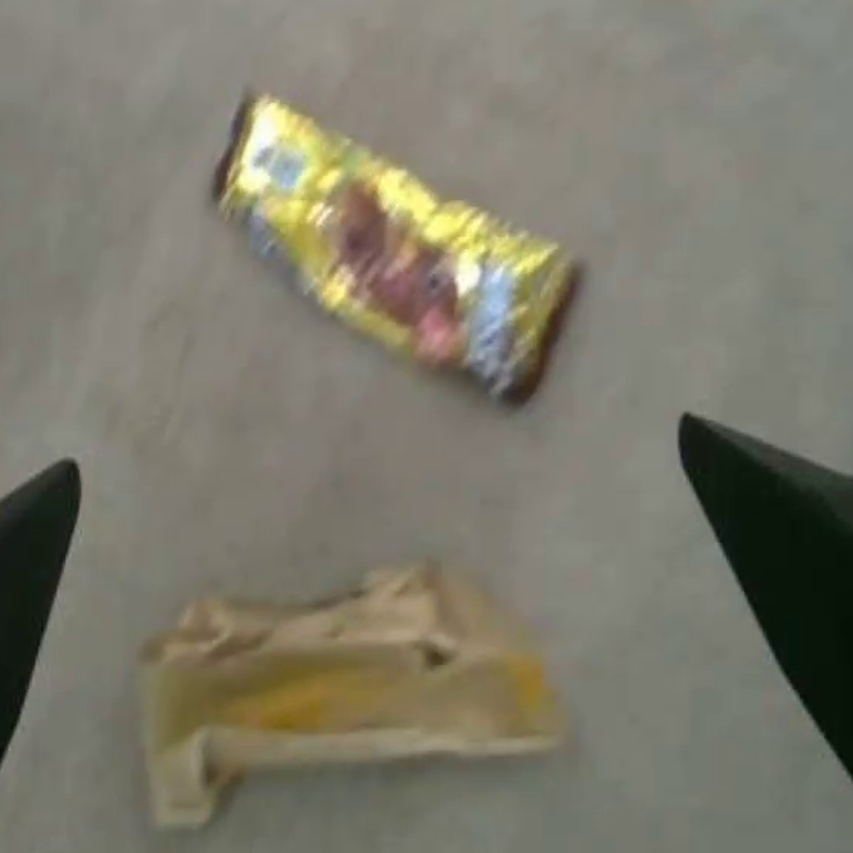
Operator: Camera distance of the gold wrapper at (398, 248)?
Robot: About 42.1 cm.
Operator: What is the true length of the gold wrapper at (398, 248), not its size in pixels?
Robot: About 20.4 cm.
